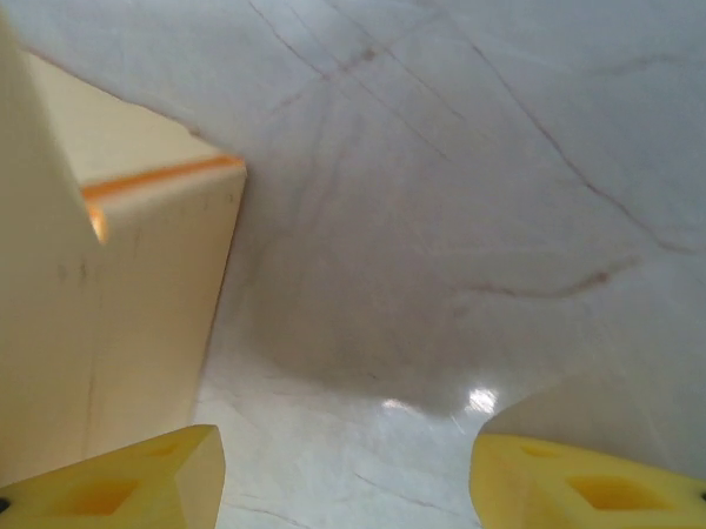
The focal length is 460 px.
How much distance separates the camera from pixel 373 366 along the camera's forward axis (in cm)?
9.6

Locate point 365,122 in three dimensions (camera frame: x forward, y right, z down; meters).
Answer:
(0.084, 0.002, -0.026)

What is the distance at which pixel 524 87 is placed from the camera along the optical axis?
0.235ft

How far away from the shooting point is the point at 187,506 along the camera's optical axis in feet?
0.239

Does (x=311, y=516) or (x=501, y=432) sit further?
(x=311, y=516)

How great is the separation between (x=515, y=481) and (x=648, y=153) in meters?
0.054

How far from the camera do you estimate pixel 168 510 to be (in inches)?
2.59

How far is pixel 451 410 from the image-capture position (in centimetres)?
9.0

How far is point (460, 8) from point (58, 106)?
0.089 m

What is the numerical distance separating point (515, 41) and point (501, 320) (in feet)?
0.148

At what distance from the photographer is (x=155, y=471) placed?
7.0cm

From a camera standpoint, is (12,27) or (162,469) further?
(12,27)

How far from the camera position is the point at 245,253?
0.105 metres

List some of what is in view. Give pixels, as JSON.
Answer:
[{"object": "paper box", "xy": [42, 283]}]

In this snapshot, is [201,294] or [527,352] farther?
[201,294]

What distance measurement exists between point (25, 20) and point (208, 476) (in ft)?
0.410

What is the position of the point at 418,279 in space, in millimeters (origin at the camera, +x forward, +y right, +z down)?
(87, 12, 3)

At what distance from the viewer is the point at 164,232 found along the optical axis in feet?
0.290
